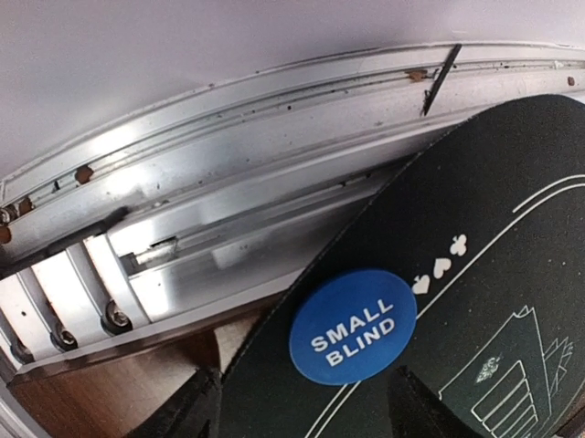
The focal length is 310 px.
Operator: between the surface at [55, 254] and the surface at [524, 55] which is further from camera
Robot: The surface at [524, 55].
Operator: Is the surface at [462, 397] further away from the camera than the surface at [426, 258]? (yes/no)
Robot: Yes.
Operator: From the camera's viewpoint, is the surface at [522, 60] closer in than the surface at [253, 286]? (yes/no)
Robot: No.
